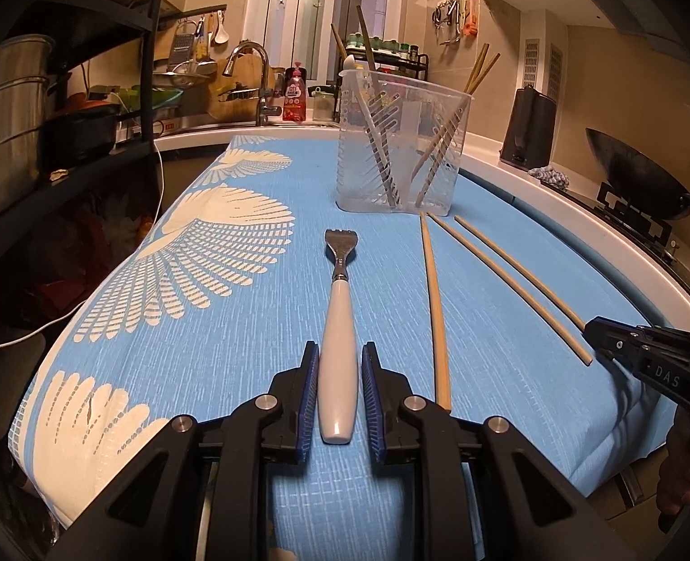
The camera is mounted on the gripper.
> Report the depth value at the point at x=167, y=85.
702 mm
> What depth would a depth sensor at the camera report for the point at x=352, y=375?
110 mm
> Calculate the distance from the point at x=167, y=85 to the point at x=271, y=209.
1006 mm
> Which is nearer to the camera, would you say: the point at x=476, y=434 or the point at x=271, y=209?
The point at x=476, y=434
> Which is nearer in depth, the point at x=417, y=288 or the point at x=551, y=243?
The point at x=417, y=288
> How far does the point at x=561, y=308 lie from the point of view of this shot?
180 mm
